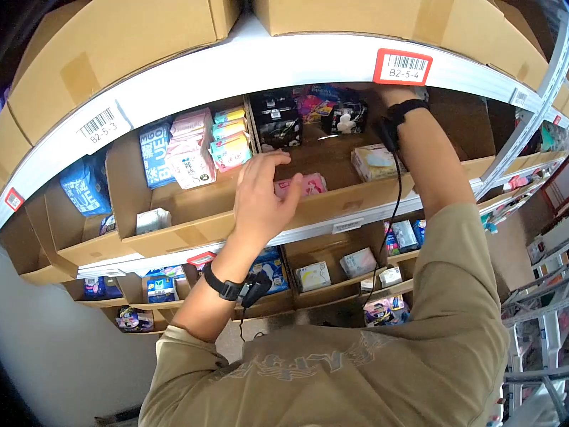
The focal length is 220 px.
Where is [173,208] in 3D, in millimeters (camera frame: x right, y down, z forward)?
(-273, -12, 488)

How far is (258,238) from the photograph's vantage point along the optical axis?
1.034ft

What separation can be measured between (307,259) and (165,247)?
1.700ft

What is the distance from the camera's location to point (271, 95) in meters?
0.540

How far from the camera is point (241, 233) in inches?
12.36

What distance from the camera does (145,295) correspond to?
28.21 inches

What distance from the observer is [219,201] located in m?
0.494

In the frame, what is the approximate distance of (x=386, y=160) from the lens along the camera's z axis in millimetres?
427

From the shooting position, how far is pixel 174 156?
0.437 meters

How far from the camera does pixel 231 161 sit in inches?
19.94

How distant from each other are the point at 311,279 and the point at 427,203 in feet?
1.549

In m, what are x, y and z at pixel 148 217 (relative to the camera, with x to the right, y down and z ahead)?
(-0.291, 0.009, 0.404)

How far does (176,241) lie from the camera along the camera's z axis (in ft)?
1.274

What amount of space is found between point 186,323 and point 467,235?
426mm

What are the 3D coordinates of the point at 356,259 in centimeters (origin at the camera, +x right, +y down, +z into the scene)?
(24.0, 15.5, 70.2)
